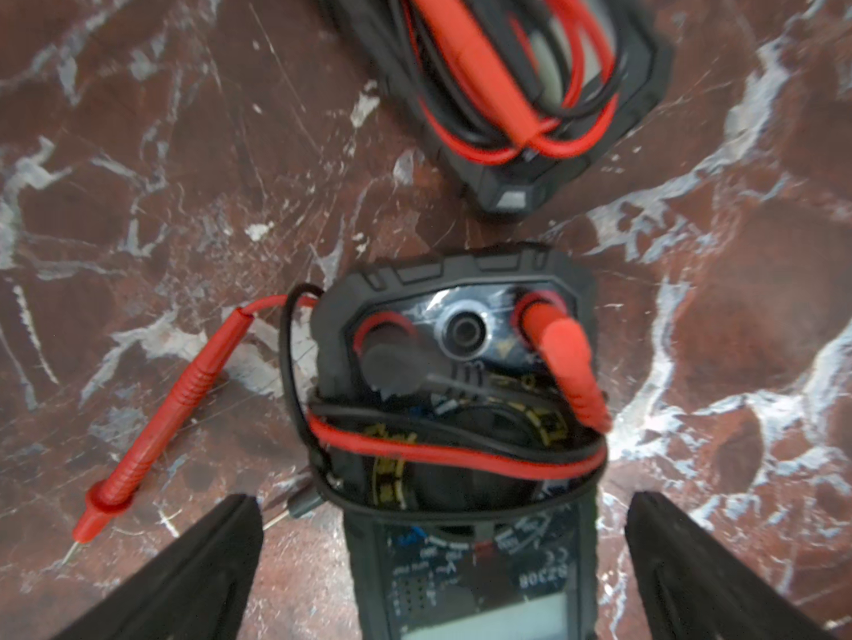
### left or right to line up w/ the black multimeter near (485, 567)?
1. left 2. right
2

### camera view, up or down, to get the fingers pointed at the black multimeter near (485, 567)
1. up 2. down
2

